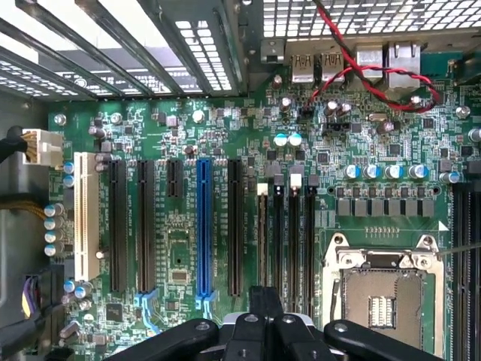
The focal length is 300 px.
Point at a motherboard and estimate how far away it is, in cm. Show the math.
Position in the image: (198, 199)
Endpoints: (63, 214), (471, 213)
Size in pixels = sqrt((471 - 63)**2 + (214 - 213)**2) = 408 px
True size ~ 27.4 cm
Distance = focal length * true size / size in pixels = 300 * 27.4 / 408 = 20.1 cm
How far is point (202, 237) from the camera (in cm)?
19.6
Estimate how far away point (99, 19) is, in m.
0.107
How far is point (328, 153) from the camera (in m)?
0.196
